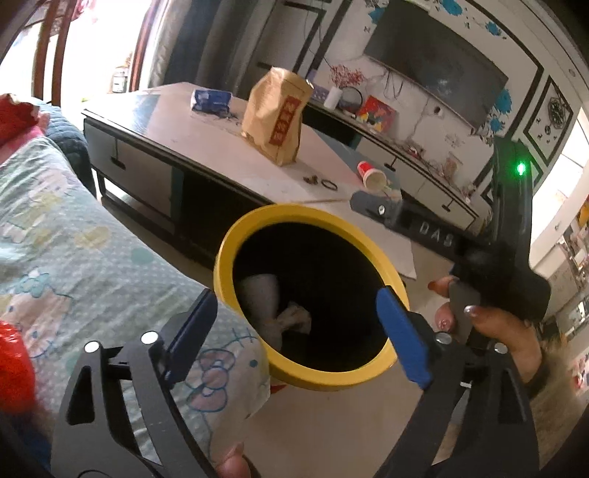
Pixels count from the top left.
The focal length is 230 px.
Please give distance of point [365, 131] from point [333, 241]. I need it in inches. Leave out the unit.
59.9
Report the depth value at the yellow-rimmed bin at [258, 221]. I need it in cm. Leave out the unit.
31.1
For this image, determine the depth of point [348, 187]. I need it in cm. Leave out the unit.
68.8
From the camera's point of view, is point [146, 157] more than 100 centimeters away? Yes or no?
no
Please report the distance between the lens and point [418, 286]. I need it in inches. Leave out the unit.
50.3
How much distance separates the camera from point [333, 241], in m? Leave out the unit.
0.381
